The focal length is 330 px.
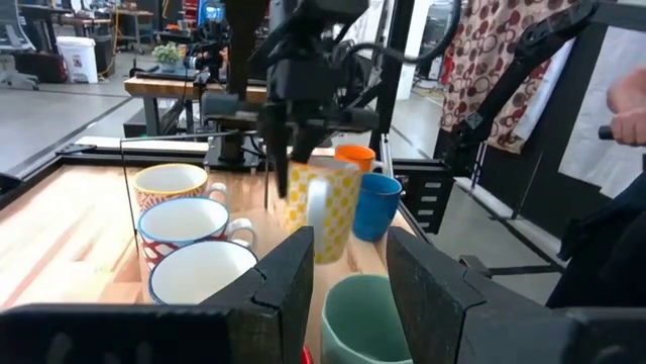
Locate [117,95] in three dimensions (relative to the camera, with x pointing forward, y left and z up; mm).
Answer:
(4698, 3004, 1291)

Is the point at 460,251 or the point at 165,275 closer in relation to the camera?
the point at 165,275

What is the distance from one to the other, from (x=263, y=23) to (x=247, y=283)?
0.604 meters

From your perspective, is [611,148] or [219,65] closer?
[219,65]

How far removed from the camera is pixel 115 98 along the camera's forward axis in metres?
4.581

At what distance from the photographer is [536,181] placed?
8.074 feet

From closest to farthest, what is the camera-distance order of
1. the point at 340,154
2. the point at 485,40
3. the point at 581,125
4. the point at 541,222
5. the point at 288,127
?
the point at 288,127
the point at 340,154
the point at 581,125
the point at 541,222
the point at 485,40

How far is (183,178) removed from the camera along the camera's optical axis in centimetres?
41.0

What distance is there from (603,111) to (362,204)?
220.5cm

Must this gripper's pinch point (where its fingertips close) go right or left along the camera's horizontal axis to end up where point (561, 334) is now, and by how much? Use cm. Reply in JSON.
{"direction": "right", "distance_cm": 1.9}

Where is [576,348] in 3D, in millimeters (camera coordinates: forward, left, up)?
(38, -29, -19)

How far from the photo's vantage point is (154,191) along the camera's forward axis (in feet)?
1.201

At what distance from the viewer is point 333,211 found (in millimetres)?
335

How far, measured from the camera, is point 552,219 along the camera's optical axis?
2.376 metres

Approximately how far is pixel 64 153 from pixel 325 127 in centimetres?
71.6

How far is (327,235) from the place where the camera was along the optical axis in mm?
345

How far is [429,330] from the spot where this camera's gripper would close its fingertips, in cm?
4.0

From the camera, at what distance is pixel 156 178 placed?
40.3cm

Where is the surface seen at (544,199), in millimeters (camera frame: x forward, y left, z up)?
(2416, -1635, -110)

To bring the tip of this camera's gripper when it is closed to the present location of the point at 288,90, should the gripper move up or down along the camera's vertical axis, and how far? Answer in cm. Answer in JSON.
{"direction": "up", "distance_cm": 10.2}

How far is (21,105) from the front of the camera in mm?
3838

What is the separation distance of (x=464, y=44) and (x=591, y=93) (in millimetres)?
1168

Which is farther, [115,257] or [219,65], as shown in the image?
[219,65]

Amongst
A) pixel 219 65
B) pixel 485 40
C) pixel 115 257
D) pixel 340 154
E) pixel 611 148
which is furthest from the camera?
pixel 485 40

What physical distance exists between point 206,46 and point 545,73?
2.201 metres

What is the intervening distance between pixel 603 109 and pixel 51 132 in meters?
4.593

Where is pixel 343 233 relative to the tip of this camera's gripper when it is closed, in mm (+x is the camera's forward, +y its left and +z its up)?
(248, -10, -33)
